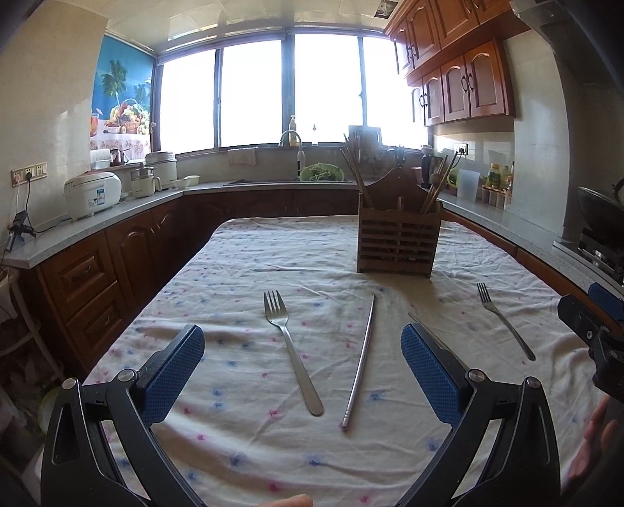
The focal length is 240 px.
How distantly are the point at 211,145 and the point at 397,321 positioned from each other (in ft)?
7.220

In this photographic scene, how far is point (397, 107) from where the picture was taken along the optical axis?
68.72 inches

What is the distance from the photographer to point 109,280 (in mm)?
773

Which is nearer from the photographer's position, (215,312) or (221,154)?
(215,312)

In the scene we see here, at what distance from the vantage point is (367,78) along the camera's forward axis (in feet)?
5.477

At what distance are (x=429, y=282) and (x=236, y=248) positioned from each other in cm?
40.5

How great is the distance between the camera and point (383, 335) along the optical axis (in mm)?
262

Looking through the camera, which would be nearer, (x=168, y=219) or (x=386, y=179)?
(x=386, y=179)

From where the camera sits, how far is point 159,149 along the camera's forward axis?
1921mm

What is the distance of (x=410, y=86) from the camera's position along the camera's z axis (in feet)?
4.948

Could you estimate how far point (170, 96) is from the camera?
173.5cm

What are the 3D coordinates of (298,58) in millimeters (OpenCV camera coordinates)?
(-11, -1779, 1629)

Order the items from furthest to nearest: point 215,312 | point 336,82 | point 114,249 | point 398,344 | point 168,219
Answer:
point 336,82 > point 168,219 > point 114,249 > point 215,312 > point 398,344

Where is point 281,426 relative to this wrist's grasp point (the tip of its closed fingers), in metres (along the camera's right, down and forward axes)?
(-0.015, 0.103, 0.029)

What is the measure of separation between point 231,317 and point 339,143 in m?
1.899

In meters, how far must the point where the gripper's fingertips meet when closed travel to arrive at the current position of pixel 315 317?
0.177

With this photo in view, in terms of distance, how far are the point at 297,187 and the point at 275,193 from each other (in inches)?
5.35

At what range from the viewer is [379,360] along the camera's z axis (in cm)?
22.7

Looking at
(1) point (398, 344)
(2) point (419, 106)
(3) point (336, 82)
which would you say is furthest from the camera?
(3) point (336, 82)

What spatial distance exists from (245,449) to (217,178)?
6.588 feet

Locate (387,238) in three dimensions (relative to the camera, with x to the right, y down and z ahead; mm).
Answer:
(147, -29, 385)

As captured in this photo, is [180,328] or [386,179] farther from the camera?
[386,179]

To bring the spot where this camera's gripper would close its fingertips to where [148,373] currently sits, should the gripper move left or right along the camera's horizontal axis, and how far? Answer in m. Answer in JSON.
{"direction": "left", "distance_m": 0.053}

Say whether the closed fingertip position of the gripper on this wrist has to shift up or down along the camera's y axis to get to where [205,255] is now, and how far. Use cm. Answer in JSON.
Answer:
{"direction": "up", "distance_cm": 3.7}

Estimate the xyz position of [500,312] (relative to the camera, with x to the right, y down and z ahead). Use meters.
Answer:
(0.311, 0.088, 0.270)

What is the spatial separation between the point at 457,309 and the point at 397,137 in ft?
6.618

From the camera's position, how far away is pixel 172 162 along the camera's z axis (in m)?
1.559
